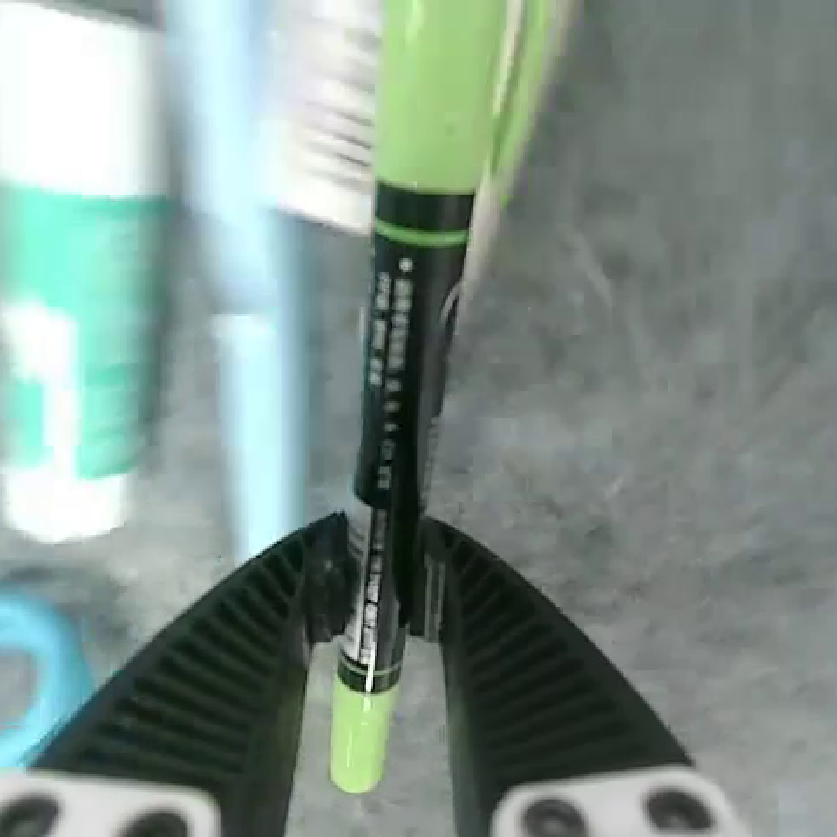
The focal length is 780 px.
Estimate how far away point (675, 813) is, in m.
0.073
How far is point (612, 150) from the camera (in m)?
0.120
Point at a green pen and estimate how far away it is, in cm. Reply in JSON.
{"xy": [442, 44], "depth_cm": 8.2}
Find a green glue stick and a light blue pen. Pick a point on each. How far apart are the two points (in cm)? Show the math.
Green glue stick: pixel (65, 74), depth ≈ 10.6 cm
Light blue pen: pixel (217, 35), depth ≈ 11.2 cm
Offset in the image plane ≈ 2.0 cm
Depth offset = 11.2 − 10.6 = 0.6 cm
Distance = √(offset in the image plane² + depth offset²) = √(2.0² + 0.6²) = 2.1 cm
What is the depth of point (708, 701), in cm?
16.5
